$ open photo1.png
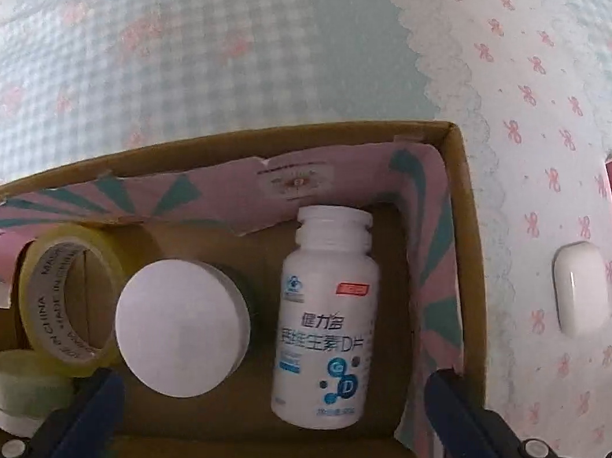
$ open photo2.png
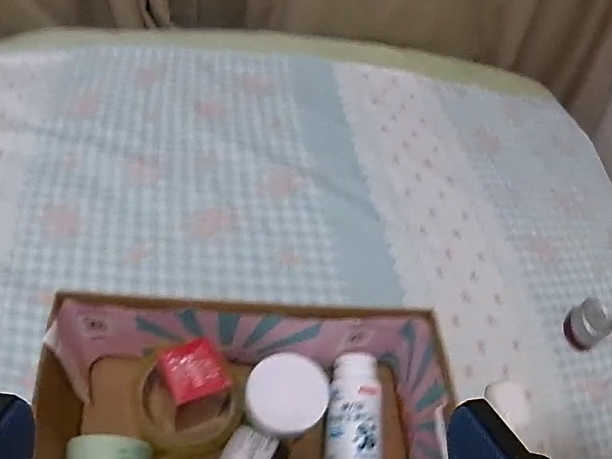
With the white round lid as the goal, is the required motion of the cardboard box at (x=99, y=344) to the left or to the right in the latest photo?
right

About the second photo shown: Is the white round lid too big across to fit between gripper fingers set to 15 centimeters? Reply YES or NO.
NO

